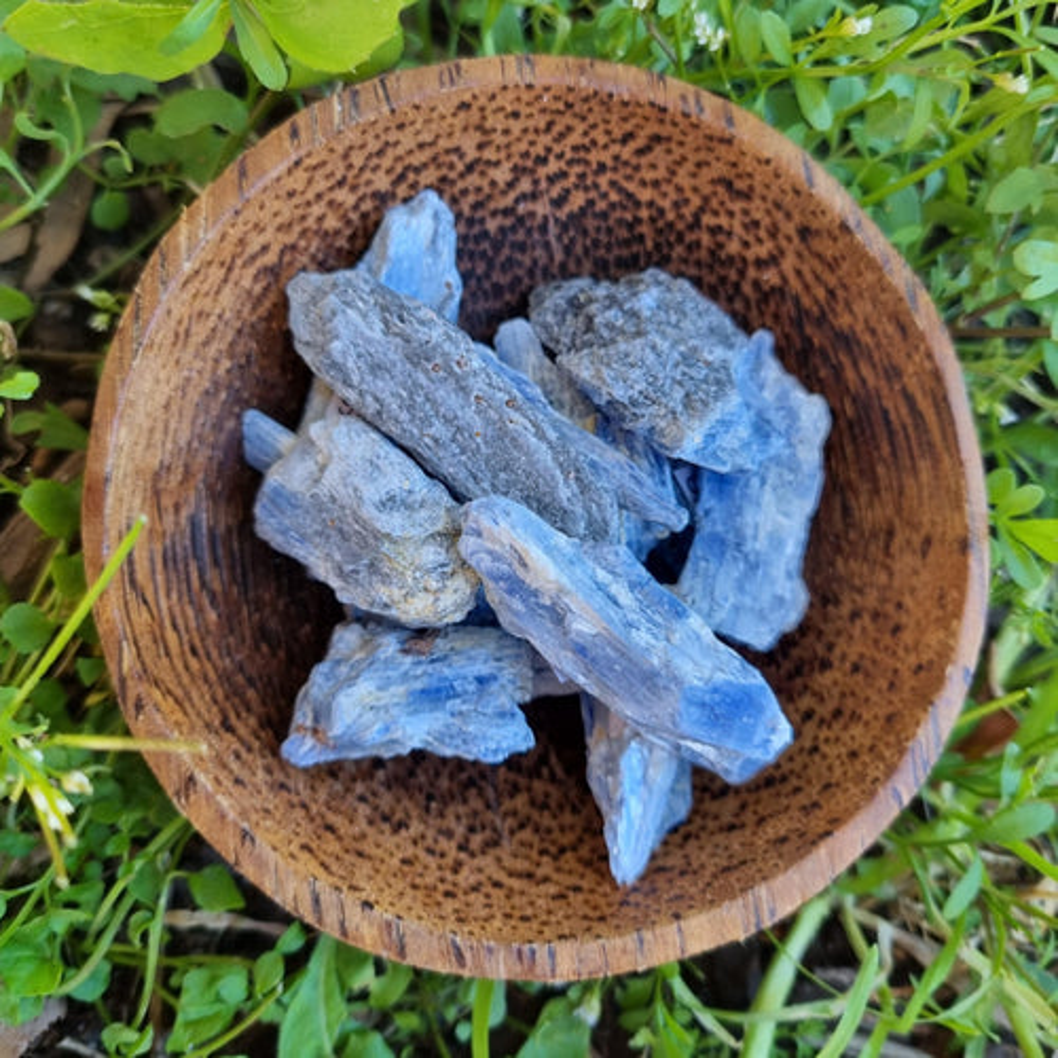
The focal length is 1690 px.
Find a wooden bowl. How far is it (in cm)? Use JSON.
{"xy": [276, 623], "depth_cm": 22.2}
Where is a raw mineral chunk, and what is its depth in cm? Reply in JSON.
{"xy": [462, 409], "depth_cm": 20.9}
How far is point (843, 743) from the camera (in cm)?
22.2
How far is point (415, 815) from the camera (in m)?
0.219
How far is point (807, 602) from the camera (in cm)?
23.1
